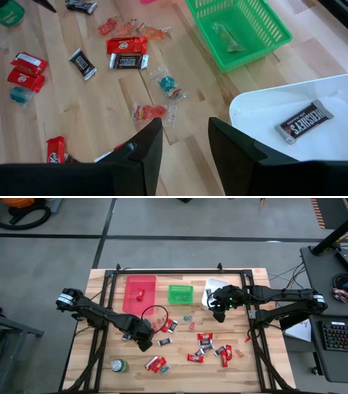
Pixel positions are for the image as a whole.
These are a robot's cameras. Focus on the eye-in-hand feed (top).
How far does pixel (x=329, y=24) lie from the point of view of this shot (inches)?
About 12 in.

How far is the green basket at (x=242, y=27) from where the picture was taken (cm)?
Maybe 33 cm.

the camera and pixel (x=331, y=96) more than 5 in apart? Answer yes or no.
Yes

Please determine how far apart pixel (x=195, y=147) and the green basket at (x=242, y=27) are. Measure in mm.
I get 235 mm.

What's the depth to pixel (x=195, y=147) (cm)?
I'd say 28 cm.

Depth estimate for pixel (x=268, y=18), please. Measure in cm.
It's about 28 cm away.

